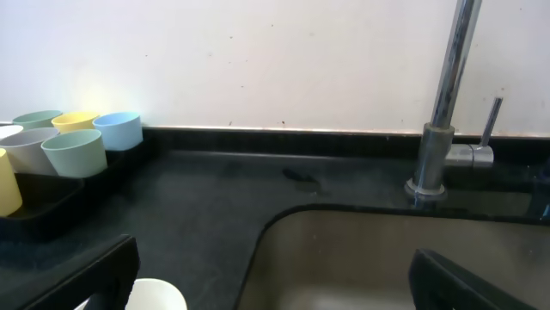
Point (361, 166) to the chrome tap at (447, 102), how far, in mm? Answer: 169
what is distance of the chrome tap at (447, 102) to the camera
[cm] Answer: 35.0
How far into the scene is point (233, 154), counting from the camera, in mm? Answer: 538
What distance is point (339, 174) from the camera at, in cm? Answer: 46.2
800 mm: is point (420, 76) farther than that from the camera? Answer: No.
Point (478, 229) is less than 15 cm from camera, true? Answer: No.
